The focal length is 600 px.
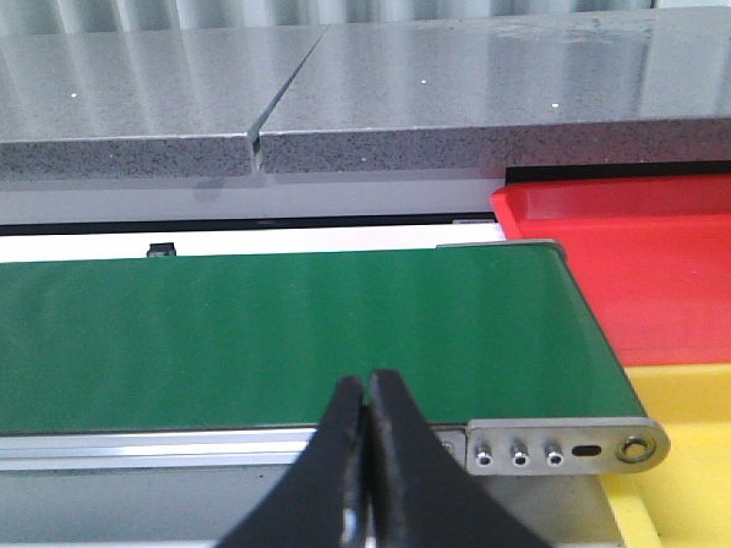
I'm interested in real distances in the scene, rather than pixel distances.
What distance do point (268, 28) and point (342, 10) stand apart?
0.13 metres

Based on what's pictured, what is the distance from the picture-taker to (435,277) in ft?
1.15

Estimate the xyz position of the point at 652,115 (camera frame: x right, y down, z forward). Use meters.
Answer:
(0.237, -0.131, 0.501)

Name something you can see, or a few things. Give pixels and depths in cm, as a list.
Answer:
- red tray (660, 264): 48.1 cm

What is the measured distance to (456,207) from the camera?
1.847ft

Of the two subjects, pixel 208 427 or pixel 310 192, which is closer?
pixel 208 427

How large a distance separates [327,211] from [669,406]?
1.105 feet

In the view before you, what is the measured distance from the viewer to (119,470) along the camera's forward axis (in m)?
0.26

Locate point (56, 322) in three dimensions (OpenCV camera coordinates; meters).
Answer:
(-0.167, 0.026, 0.328)

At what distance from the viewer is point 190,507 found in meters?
0.28

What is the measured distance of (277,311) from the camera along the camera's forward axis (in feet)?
1.07

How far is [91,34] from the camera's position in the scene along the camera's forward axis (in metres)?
1.04

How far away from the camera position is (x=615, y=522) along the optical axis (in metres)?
0.27

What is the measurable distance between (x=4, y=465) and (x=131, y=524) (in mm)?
62

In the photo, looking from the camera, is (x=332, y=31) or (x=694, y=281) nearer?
(x=694, y=281)

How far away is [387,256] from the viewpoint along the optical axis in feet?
1.22

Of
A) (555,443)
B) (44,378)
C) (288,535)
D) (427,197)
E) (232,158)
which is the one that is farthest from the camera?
(427,197)

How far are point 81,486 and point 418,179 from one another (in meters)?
0.37
